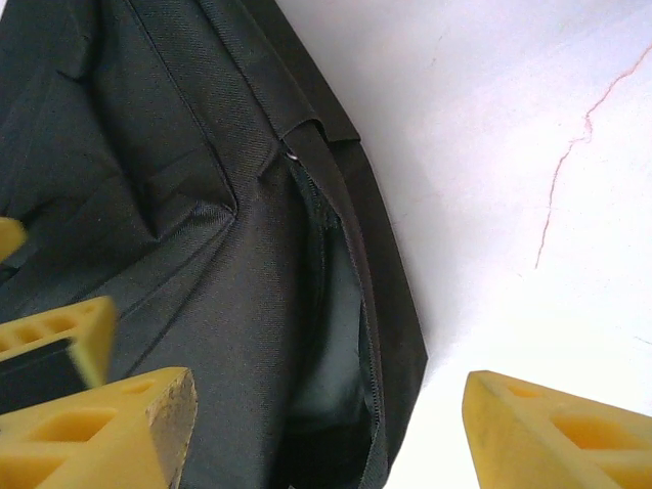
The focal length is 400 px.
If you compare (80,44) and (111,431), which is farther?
(80,44)

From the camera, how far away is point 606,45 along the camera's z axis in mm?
208

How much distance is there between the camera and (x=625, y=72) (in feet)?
0.67

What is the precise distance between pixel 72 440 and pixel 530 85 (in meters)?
0.26

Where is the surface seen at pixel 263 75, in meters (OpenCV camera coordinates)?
(-0.031, -0.084, 0.197)

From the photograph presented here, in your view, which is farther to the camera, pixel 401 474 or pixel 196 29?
pixel 401 474

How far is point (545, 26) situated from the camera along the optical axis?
0.716ft

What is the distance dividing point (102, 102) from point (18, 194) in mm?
92

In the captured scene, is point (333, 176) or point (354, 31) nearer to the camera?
point (333, 176)

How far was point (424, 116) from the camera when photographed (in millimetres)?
253

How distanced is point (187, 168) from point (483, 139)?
0.17 metres

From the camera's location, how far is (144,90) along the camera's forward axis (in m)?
0.23

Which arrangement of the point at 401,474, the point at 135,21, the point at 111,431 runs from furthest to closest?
the point at 401,474 > the point at 135,21 > the point at 111,431

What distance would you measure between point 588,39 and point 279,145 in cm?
17.2

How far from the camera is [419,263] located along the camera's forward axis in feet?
0.88

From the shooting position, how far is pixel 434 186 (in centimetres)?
25.6

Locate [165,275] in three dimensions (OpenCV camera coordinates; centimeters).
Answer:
(-9.0, 1.8, 22.4)

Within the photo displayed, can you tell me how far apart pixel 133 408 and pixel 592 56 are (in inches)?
10.18

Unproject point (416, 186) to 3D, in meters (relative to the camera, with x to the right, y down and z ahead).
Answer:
(0.059, -0.038, 0.261)

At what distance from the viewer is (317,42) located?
279mm

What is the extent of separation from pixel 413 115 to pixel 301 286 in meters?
0.13

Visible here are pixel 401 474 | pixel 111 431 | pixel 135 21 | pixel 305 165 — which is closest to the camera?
pixel 111 431

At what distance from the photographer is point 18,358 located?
0.453 ft
